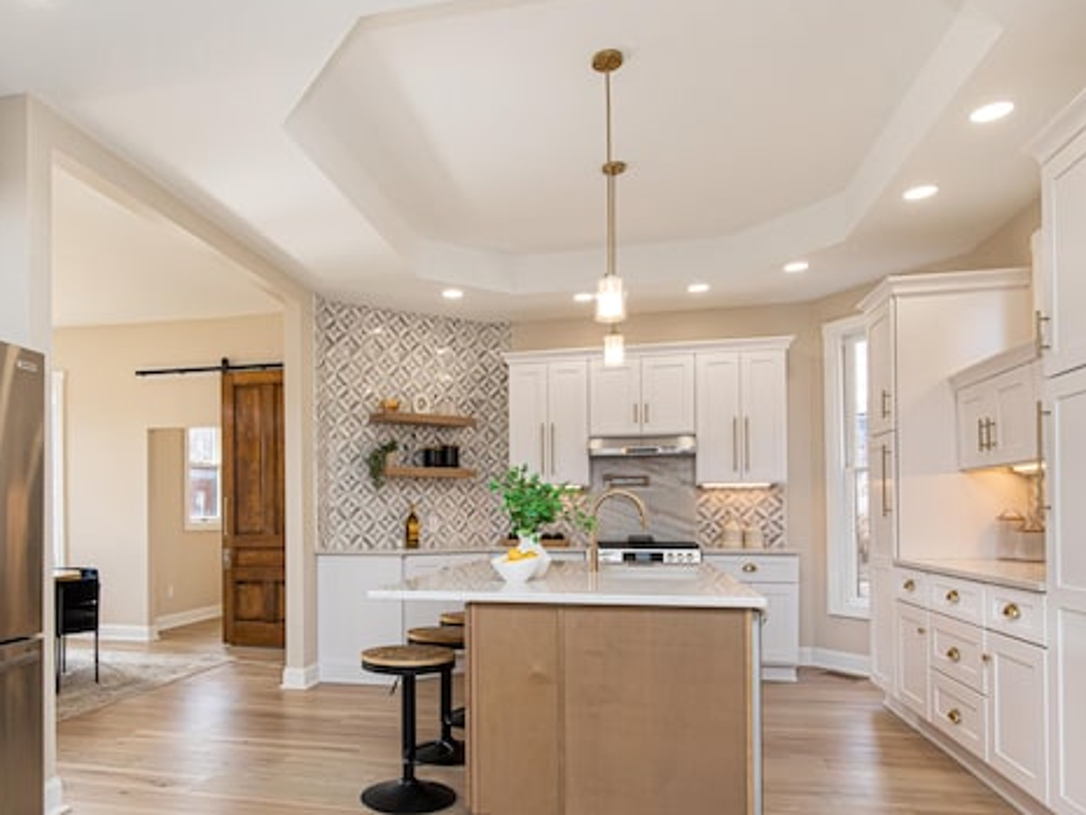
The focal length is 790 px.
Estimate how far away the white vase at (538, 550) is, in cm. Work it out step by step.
Edges: (526, 535), (545, 575)
Actual size ≈ 17.9 cm
Size in pixels = √((545 - 526)² + (575 - 535)²) = 44 px
Distance = focal length · actual size / size in pixels = 790 · 17.9 / 44 = 321.4 cm
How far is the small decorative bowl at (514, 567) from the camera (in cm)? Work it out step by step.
Edges: (492, 567), (542, 567)
Actual size ≈ 19.5 cm
Size in pixels = 542 - 492 = 50 px
Distance = focal length · actual size / size in pixels = 790 · 19.5 / 50 = 308.1 cm
